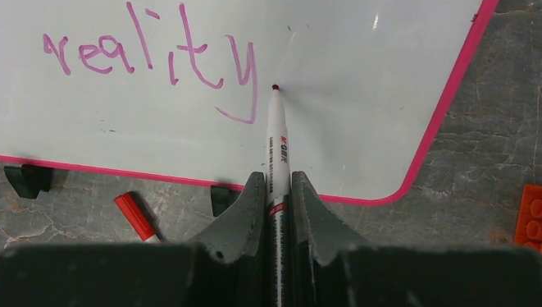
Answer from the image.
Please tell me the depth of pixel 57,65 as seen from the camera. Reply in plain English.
Pixel 57,65 lies at roughly 19.8 cm from the camera.
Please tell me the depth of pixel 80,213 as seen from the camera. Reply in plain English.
Pixel 80,213 lies at roughly 29.4 cm from the camera.
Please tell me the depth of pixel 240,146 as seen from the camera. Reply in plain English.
Pixel 240,146 lies at roughly 22.7 cm from the camera.
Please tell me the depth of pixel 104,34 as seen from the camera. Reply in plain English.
Pixel 104,34 lies at roughly 17.8 cm from the camera.
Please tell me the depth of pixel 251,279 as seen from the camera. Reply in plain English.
Pixel 251,279 lies at roughly 7.4 cm from the camera.
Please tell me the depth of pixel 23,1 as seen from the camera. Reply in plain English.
Pixel 23,1 lies at roughly 17.1 cm from the camera.
